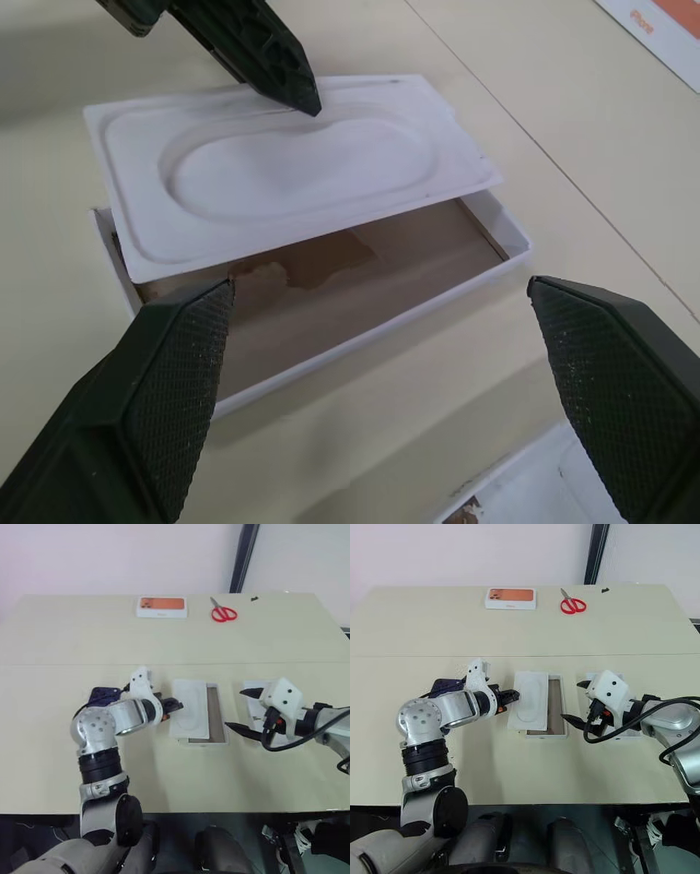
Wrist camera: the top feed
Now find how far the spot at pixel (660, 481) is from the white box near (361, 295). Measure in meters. approx 0.151 m
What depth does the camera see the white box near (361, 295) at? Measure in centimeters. Depth: 20.7 cm.
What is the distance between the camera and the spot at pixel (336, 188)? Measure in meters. Depth: 0.180 m.
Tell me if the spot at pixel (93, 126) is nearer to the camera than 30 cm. Yep
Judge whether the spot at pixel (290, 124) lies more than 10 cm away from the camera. Yep
